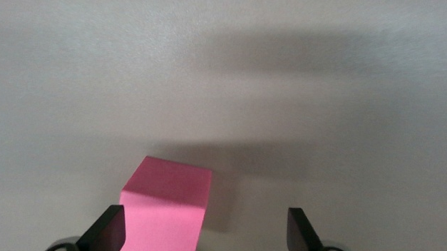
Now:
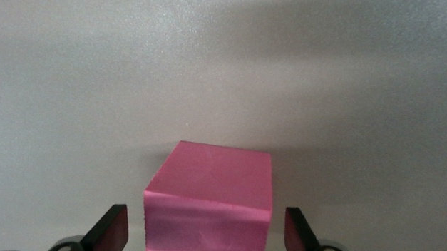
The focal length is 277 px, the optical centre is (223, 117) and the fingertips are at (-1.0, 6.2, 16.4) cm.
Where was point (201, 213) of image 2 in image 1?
[160, 209]
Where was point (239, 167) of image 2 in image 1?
[188, 179]
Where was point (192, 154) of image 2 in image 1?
[155, 166]
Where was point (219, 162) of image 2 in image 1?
[175, 173]
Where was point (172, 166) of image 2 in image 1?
[140, 174]
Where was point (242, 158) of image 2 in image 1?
[191, 172]
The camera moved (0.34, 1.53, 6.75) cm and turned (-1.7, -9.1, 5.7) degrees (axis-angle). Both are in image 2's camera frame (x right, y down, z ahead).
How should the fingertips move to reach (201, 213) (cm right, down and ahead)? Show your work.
Same point in image 1: (160, 209)
Lens distortion: small
Corrected for the turn = (160, 209) rotated by (1.7, 9.1, -5.7) degrees = (214, 202)
Shift in x = 214 - 201 = 13 px
Pixels from centre = 214 - 223 = -9 px
Depth = (focal length * move right - pixels from centre * move ahead) / shift = (277 * 0.34 - (-9) * 6.75) / 13 = (94.18 - (-60.75)) / 13 = 154.93 / 13 = 11.9 cm
Right of the camera = (x - centre x) * depth / focal length = (201 - 223) * 11.9 / 277 = -0.9 cm
Down from the camera = (y - centre y) * depth / focal length = (213 - 117) * 11.9 / 277 = 4.1 cm
Offset = (right, down, depth) - fingertips = (-0.9, 4.1, 11.9) - (-1.0, 6.2, 16.4) = (0.1, -2.1, -4.5) cm
Between the fingers? no
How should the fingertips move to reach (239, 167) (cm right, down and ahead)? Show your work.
Same point in image 1: (188, 179)
Lens distortion: small
Corrected for the turn = (188, 179) rotated by (1.7, 9.1, -5.7) degrees = (238, 171)
Shift in y = 171 - 167 = 4 px, too small to triangulate
Estimated depth: about 15.6 cm
Right of the camera = (x - centre x) * depth / focal length = (239 - 223) * 15.6 / 277 = 0.9 cm
Down from the camera = (y - centre y) * depth / focal length = (167 - 117) * 15.6 / 277 = 2.8 cm
Offset = (right, down, depth) - fingertips = (0.9, 2.8, 15.6) - (-1.0, 6.2, 16.4) = (1.9, -3.4, -0.8) cm
Between the fingers? no
